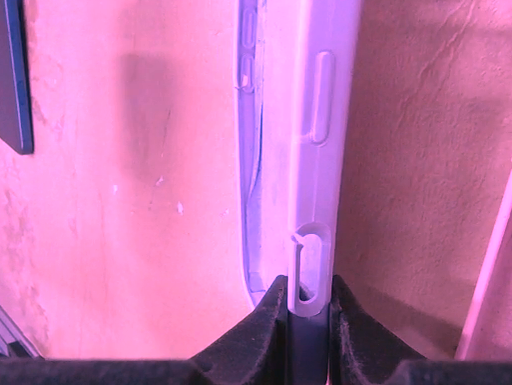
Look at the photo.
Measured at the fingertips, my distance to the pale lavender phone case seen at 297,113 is 0.074 meters.
